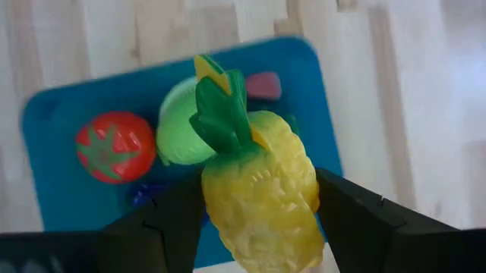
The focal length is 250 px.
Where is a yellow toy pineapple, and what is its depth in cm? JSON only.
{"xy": [260, 186], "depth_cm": 8.1}
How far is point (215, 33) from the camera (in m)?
0.22
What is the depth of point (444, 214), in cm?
23.3
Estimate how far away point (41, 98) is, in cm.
21.6
